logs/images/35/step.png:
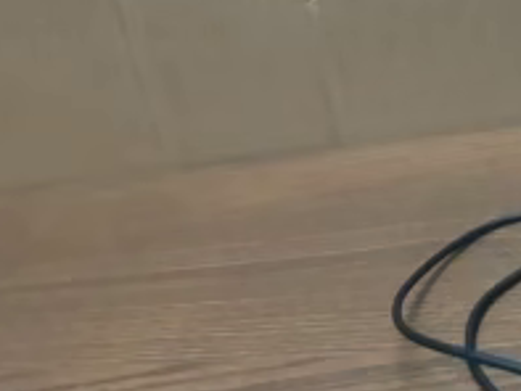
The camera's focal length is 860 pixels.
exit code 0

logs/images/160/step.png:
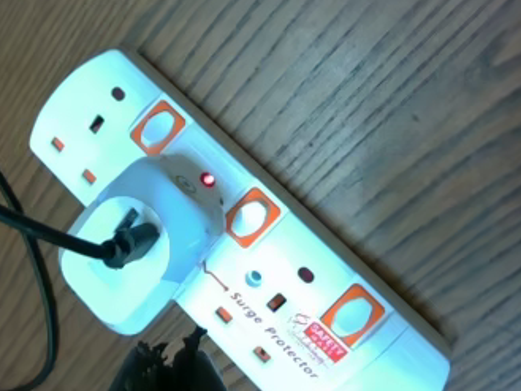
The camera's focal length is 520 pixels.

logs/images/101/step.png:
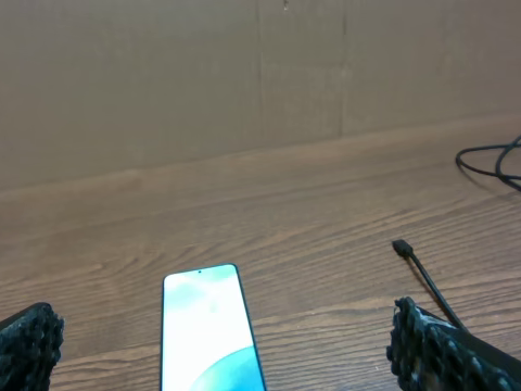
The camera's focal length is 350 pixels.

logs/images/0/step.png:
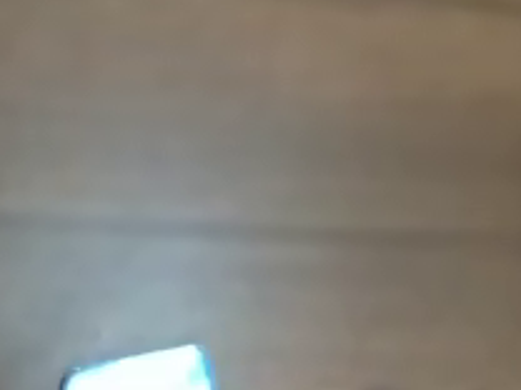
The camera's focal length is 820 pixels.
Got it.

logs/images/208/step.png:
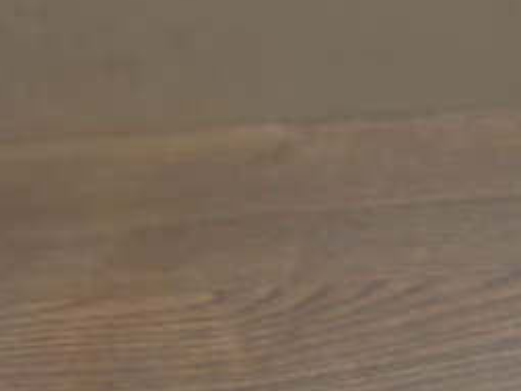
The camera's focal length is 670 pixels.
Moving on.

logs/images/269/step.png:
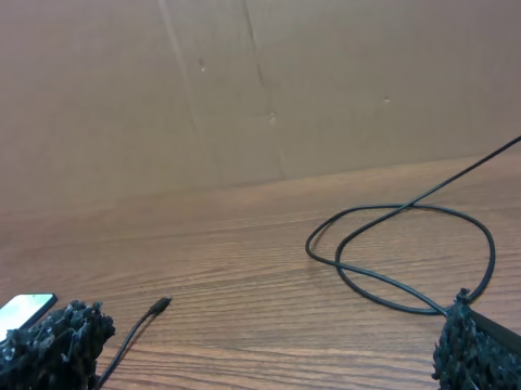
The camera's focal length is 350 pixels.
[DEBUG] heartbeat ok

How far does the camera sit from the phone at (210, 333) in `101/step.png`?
About 28.7 cm.
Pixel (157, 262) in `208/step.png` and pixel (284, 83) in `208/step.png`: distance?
About 23.5 cm.
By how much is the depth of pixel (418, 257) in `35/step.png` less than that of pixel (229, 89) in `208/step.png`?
13.4 cm.
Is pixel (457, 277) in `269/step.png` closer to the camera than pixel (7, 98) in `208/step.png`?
Yes.
